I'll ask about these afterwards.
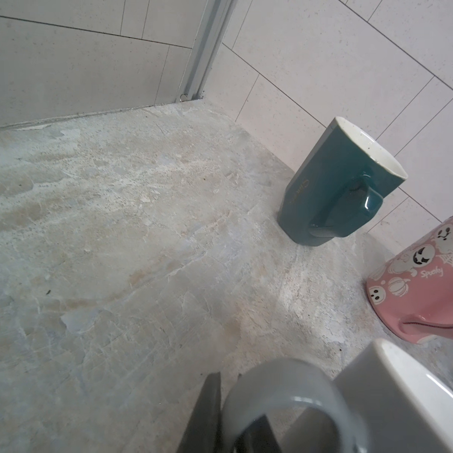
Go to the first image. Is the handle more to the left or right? right
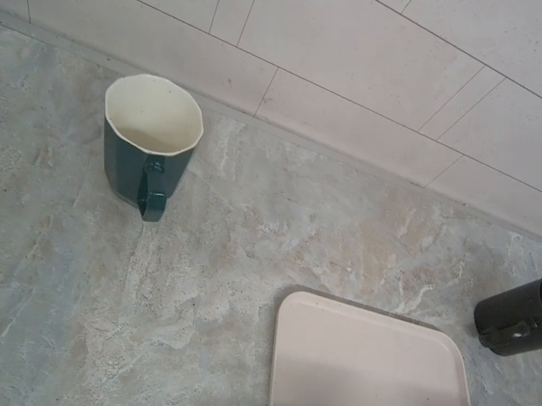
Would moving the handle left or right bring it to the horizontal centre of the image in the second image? right
